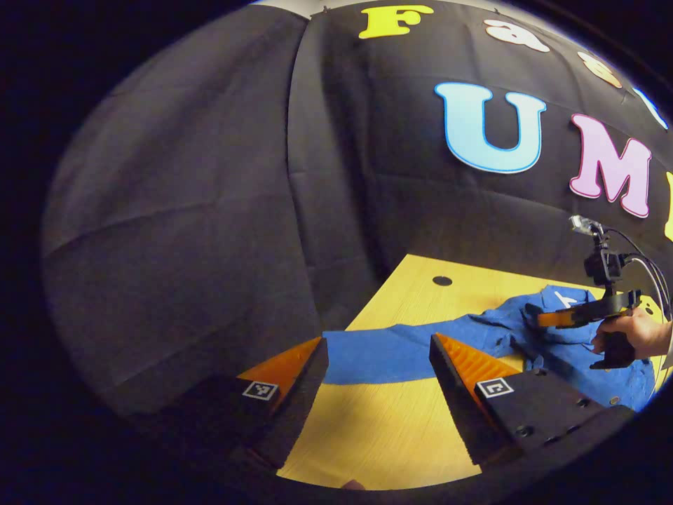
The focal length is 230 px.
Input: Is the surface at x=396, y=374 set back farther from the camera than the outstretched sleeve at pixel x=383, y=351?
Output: no
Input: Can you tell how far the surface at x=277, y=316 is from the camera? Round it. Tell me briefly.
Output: Roughly 72 cm.
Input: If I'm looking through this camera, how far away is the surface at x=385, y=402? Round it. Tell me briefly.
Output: It's roughly 24 cm from the lens.
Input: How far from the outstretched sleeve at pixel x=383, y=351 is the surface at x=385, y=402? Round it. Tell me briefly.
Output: Best guess: 11 cm.
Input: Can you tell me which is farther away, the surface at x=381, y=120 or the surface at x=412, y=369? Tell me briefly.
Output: Farther: the surface at x=381, y=120
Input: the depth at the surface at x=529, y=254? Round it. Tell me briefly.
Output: 50 cm or so.
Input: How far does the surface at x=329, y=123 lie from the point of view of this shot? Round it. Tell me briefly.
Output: It's about 64 cm away.
